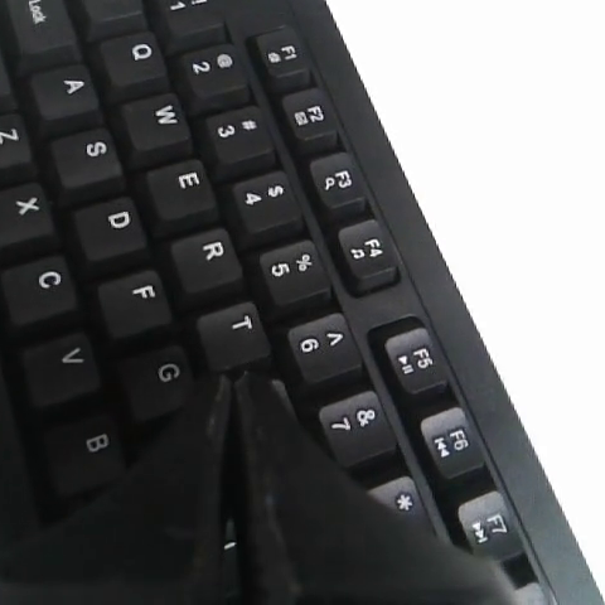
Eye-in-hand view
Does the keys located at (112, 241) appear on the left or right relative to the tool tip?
Left
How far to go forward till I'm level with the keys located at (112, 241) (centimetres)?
3.8 centimetres
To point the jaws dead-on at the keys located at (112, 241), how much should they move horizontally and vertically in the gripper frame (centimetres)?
Left by 2.7 centimetres; up by 3.1 centimetres
